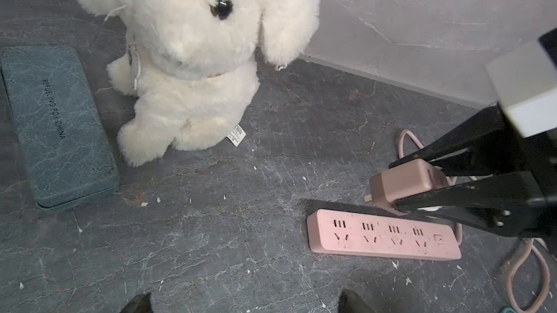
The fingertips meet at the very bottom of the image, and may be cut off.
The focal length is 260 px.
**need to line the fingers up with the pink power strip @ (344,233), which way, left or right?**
Right

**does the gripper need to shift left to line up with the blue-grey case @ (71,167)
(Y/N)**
Y

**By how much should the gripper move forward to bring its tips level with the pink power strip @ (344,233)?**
0.176m

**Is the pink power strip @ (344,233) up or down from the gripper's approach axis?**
Down

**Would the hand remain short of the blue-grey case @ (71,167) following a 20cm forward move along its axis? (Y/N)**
N

